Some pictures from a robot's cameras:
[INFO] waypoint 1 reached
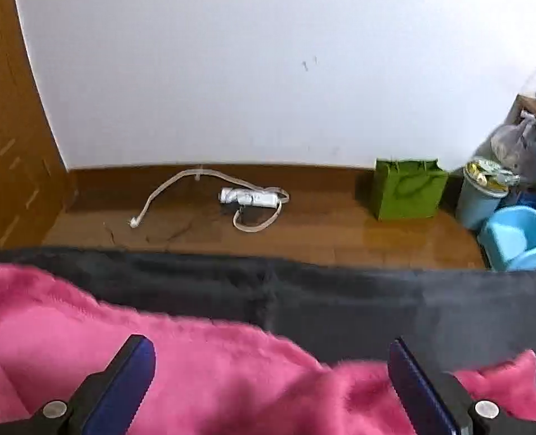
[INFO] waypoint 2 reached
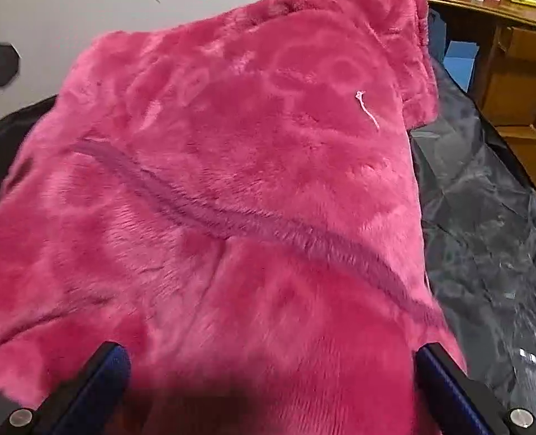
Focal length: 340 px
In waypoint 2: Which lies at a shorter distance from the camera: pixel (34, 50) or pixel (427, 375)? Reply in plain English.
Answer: Pixel (427, 375) is in front.
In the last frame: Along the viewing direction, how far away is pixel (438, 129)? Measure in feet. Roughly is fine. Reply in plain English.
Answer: 1 foot.
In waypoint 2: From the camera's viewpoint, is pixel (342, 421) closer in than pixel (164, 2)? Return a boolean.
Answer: True
